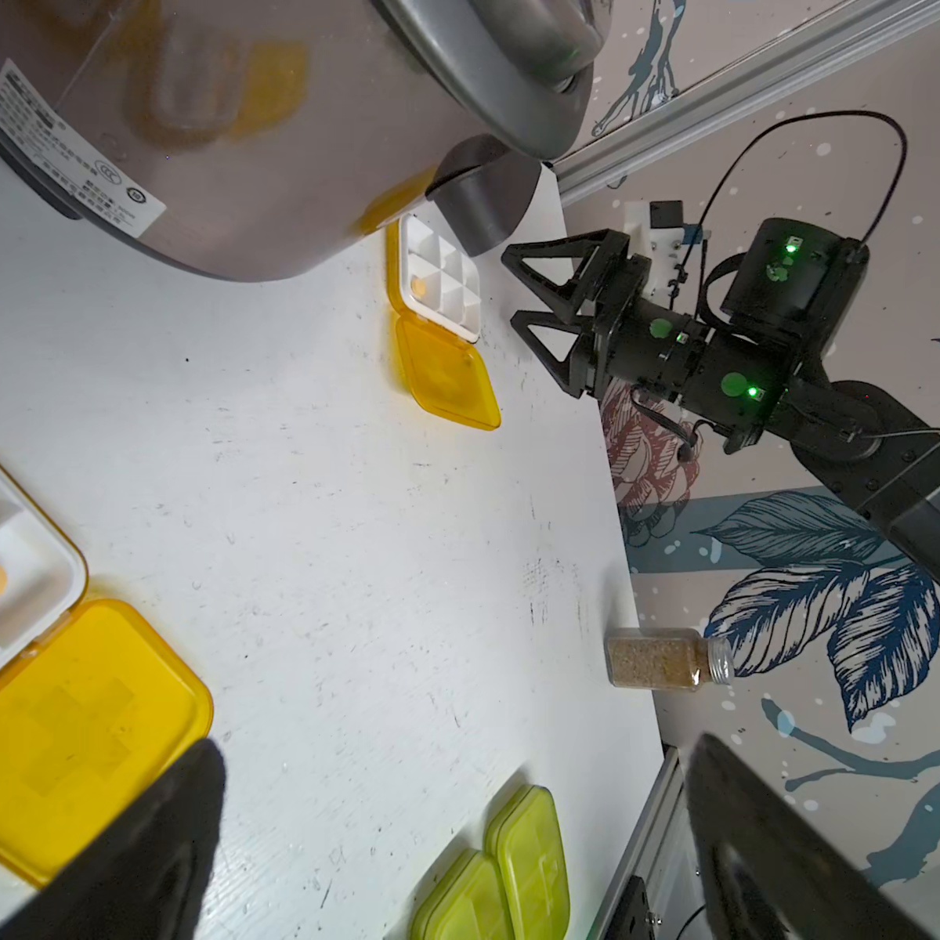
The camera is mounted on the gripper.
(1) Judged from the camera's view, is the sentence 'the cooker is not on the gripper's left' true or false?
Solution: false
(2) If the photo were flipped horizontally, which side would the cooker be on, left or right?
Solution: right
